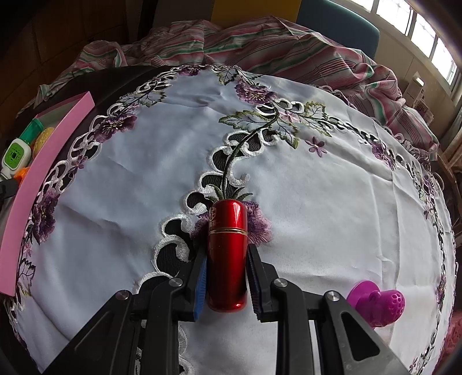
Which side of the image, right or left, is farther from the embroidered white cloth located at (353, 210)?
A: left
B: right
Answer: A: left
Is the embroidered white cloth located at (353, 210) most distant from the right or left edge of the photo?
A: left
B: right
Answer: A: left
